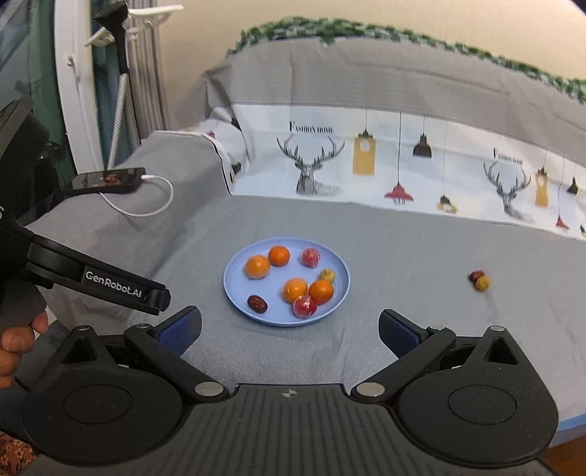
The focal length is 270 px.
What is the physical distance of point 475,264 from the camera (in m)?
0.462

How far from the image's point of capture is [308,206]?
2.139 ft

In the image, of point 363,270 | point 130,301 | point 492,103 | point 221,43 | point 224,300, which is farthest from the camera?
point 221,43

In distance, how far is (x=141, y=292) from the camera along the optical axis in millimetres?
156

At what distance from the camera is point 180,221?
1.674 ft

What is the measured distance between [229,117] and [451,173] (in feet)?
2.174

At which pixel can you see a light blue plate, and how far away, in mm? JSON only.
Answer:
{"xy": [238, 286], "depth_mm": 431}

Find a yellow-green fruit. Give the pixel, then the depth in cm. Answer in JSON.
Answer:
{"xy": [481, 280], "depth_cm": 40.3}

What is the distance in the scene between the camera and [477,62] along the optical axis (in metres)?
0.529

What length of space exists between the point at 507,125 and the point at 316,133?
0.591 meters

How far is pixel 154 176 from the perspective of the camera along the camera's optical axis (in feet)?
1.399

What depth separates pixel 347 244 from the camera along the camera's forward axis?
52.9cm

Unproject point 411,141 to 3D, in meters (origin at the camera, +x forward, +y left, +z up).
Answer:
(0.664, -0.329, 0.286)

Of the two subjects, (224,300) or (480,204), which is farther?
(480,204)

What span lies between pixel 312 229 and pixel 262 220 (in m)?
0.115

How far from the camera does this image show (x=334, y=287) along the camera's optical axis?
42.3cm

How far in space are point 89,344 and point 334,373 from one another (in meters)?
0.297

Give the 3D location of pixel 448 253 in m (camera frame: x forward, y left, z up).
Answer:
(0.493, -0.319, -0.016)

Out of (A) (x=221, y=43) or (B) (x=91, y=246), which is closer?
(B) (x=91, y=246)
